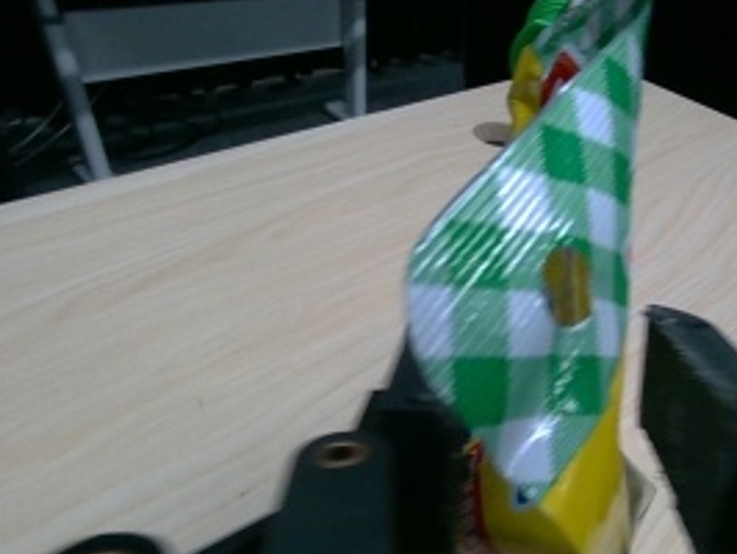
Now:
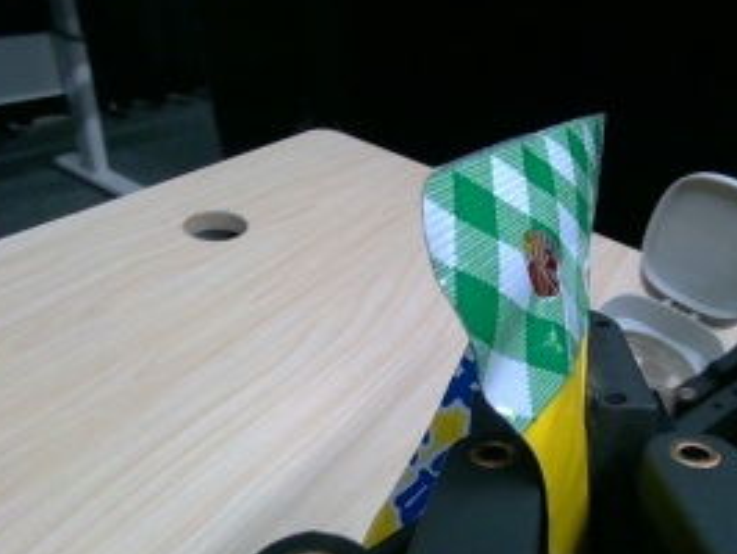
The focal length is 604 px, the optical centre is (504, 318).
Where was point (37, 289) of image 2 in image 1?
[356, 167]
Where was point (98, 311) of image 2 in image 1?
[405, 192]
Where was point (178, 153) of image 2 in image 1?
hidden
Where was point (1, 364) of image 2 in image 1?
[331, 222]
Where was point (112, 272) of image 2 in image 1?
[415, 162]
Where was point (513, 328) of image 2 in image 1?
moved
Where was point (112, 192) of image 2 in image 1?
hidden
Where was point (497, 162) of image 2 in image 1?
on the gripper
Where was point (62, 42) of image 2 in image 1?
out of view
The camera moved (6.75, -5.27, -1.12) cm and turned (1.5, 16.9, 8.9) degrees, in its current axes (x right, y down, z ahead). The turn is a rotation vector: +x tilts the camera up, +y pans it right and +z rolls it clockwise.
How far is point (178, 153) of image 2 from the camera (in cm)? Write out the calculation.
Match in image 1: hidden, so can't triangulate
Estimated depth ≈ 197.3 cm
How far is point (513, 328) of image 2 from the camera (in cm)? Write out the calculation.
Match in image 1: it moved, so can't triangulate
Estimated depth ≈ 7.3 cm
